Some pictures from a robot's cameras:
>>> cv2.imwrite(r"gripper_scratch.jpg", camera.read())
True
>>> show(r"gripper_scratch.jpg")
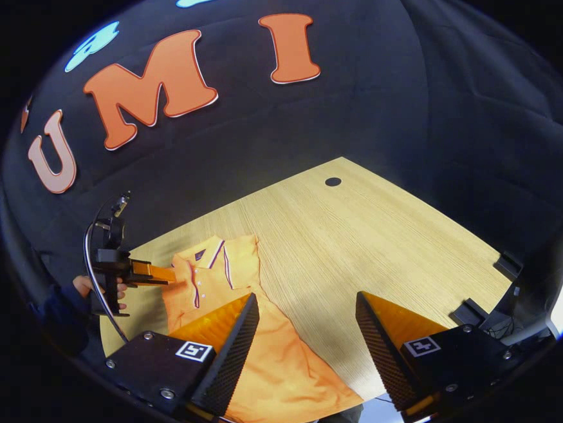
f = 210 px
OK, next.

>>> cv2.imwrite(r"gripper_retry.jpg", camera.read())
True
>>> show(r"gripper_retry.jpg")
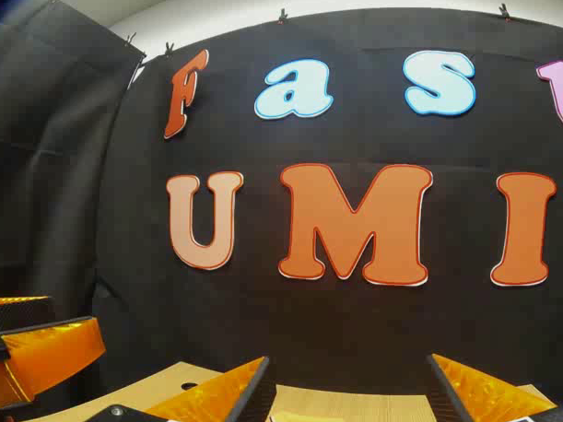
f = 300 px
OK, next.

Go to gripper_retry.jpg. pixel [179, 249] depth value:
0.816 meters
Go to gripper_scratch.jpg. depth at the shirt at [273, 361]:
0.251 meters
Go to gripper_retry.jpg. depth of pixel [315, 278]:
0.677 meters
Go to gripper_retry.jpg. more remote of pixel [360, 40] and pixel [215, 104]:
Pixel [215, 104]
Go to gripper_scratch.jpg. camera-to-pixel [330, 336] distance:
0.271 meters
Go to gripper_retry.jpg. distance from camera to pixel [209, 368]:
0.775 meters
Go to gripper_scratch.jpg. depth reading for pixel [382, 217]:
0.457 meters
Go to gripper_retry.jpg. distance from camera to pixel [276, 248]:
0.719 meters
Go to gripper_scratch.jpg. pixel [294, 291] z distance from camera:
0.366 meters
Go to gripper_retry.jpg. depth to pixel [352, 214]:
0.658 meters
